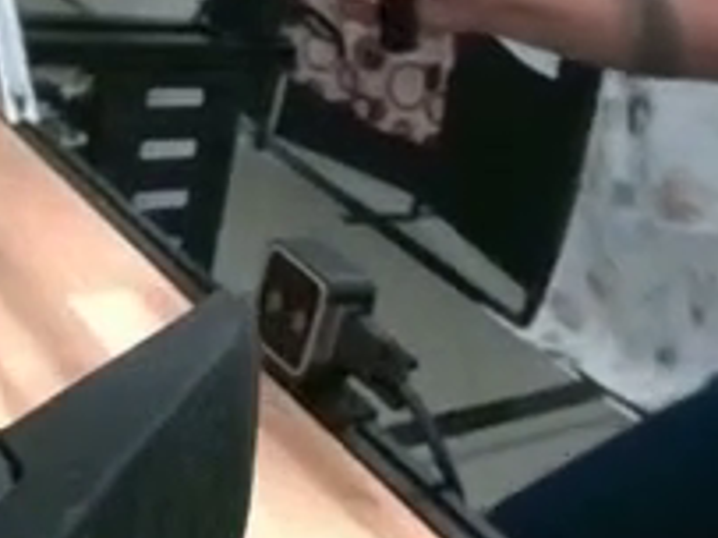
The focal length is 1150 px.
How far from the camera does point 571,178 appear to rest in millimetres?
2684

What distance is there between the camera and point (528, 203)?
2.806 m

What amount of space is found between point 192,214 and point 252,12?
17.3 centimetres

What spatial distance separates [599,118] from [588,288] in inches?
15.57

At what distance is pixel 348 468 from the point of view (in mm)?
445

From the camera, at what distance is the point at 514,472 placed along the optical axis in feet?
7.147

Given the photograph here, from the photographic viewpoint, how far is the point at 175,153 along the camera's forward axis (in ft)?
2.997

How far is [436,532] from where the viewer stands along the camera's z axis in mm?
419

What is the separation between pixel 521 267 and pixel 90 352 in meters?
2.419

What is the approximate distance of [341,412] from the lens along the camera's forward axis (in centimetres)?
46.6

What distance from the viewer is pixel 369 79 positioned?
3.247 m

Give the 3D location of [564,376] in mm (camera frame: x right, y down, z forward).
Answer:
(458, 234, 2567)

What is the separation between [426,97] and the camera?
10.203 ft

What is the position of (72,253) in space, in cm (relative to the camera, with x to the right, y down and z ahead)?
(-13.8, -0.9, 56.3)

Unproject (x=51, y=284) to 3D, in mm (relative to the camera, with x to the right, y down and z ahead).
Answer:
(-139, 6, 529)

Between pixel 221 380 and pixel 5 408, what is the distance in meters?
0.368
